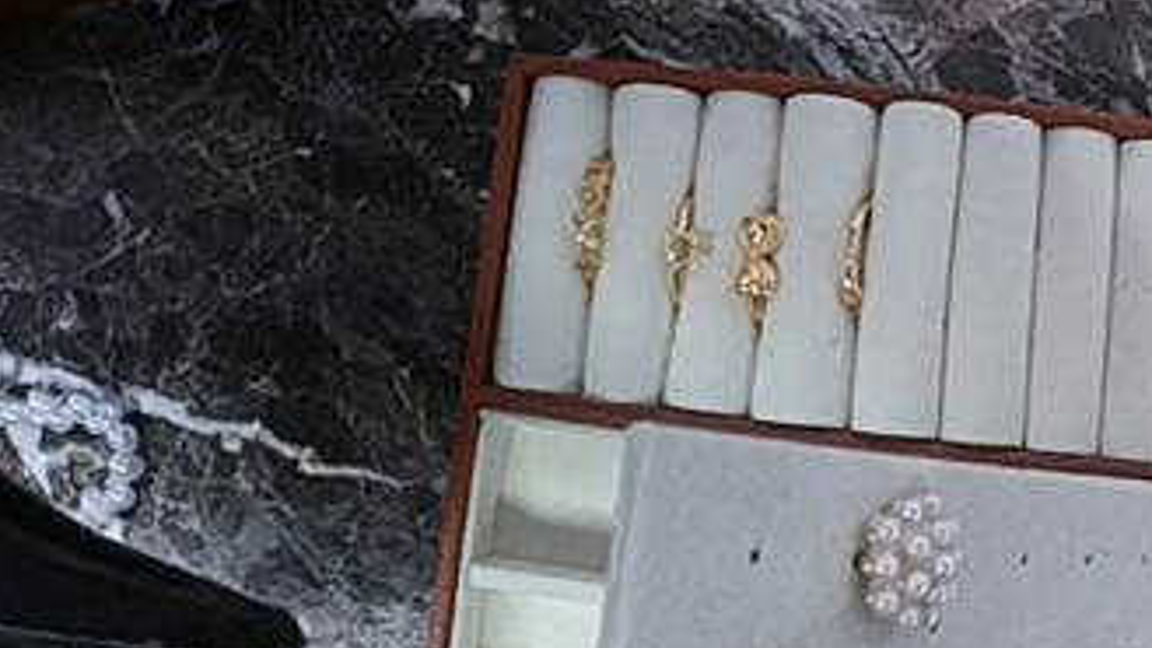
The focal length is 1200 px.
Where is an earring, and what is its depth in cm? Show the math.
Position in the image: (912, 562)
Opposite edges: (893, 620), (925, 494)
Span in pixels = sqrt((925 - 893)**2 + (620 - 494)**2) = 130 px
Physical span ~ 1.3 cm
Distance from the camera = focal length * physical span / span in pixels = 1200 * 1.3 / 130 = 12.0 cm
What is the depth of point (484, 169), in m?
0.236
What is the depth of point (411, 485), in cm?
22.9
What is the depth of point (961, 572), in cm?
11.7
